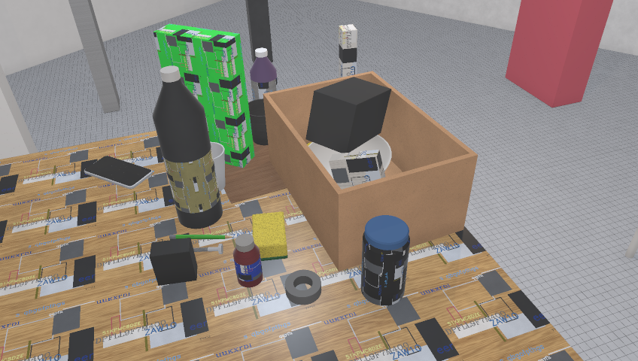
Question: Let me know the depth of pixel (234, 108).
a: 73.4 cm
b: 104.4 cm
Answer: b: 104.4 cm

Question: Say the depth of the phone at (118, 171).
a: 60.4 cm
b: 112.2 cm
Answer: b: 112.2 cm

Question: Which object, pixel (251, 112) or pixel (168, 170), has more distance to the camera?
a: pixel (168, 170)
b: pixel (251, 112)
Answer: b: pixel (251, 112)

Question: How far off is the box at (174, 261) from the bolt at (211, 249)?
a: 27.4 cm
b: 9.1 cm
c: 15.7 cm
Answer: b: 9.1 cm

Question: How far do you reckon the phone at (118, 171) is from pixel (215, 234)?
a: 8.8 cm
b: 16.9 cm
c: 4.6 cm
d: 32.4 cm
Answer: d: 32.4 cm

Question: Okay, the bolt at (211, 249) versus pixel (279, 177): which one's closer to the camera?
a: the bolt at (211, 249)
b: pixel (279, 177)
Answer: a: the bolt at (211, 249)

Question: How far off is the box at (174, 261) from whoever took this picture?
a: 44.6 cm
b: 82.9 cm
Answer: b: 82.9 cm

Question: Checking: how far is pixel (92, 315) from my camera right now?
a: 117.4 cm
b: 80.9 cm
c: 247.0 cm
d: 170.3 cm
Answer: b: 80.9 cm

